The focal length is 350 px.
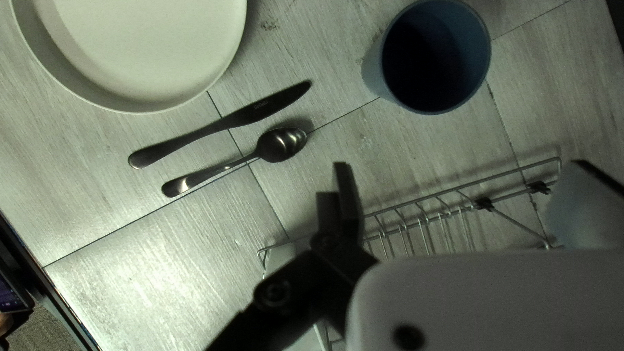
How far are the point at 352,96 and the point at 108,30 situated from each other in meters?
0.292

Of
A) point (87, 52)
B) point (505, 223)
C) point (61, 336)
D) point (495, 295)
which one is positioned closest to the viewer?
point (495, 295)

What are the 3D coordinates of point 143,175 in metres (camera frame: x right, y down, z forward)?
(-0.205, 0.003, 0.438)

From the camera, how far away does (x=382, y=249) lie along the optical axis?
465mm

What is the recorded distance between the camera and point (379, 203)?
45.4 cm

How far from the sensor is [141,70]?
411 mm

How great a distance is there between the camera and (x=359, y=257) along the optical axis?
0.336ft

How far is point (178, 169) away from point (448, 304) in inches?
16.27

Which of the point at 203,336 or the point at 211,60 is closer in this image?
the point at 211,60

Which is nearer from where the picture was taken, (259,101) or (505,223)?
(259,101)

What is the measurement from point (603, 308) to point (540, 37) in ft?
1.478

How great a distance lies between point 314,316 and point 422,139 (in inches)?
14.51

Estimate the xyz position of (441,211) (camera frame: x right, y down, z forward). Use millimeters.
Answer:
(174, 50, 458)

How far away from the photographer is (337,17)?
40.5cm

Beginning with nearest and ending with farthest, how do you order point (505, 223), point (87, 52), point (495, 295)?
point (495, 295) → point (87, 52) → point (505, 223)

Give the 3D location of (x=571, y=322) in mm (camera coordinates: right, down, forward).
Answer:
(51, 29, 68)

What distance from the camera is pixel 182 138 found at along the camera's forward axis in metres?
0.430

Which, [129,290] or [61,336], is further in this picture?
[61,336]

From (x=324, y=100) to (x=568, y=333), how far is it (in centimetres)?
37.8

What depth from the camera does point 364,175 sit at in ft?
1.459

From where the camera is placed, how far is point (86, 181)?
438 mm

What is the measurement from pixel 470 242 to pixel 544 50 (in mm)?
253

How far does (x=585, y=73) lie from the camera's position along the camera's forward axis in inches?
16.80
